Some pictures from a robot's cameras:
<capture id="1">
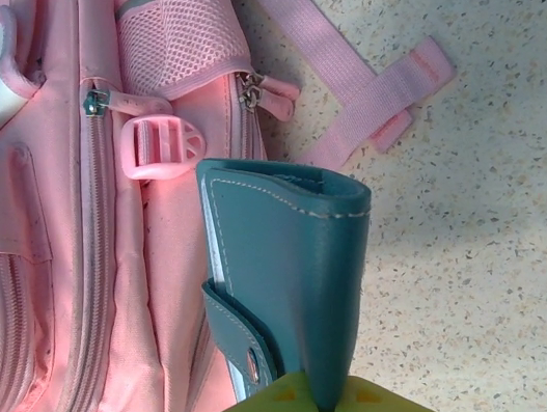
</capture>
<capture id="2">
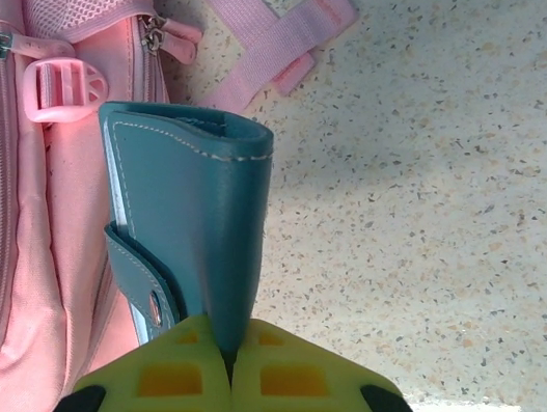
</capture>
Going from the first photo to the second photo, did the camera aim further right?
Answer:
Yes.
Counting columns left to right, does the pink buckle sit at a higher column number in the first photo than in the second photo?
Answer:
Yes.
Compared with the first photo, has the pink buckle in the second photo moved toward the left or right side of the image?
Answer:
Left.
